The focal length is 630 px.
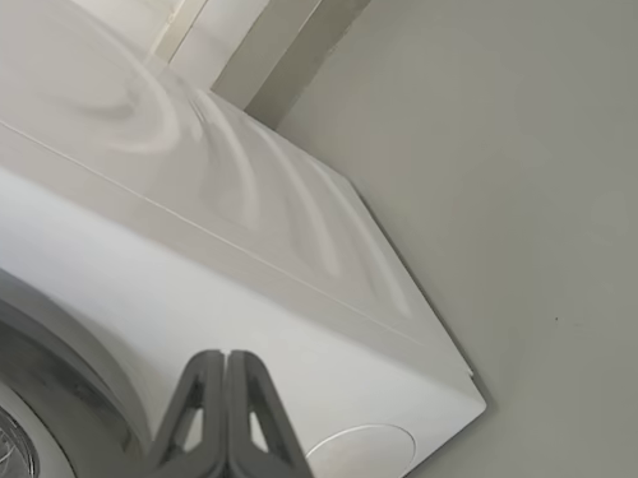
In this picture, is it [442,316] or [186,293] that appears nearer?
[186,293]

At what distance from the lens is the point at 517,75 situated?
711mm

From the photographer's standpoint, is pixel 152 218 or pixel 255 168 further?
pixel 255 168

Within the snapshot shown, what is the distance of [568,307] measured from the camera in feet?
1.79

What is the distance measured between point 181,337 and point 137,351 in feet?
0.11

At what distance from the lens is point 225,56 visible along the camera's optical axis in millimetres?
1159

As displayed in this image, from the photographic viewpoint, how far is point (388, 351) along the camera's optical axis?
47.9 cm

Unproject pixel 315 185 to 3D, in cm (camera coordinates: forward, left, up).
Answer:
(68.9, 0.5, 5.7)

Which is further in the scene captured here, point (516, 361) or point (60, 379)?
point (516, 361)

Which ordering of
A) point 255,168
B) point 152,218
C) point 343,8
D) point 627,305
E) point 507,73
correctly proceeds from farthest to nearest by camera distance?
1. point 343,8
2. point 507,73
3. point 255,168
4. point 627,305
5. point 152,218

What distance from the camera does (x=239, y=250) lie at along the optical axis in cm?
43.3

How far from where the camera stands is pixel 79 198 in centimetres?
34.6

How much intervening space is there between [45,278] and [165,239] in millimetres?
77

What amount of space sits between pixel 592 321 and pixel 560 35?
0.32 meters

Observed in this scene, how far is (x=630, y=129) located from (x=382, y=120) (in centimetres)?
35.1

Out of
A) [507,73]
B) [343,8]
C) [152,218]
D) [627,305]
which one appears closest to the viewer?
[152,218]

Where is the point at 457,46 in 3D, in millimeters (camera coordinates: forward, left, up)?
(813, -164, 234)

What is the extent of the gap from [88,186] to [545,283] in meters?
0.40

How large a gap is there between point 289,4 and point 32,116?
30.68 inches

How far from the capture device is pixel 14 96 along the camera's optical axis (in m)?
0.38

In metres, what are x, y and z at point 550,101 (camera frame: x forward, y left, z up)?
(0.662, -0.221, 0.133)

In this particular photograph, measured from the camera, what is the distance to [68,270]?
36.1 cm

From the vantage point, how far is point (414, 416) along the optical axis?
51.9cm
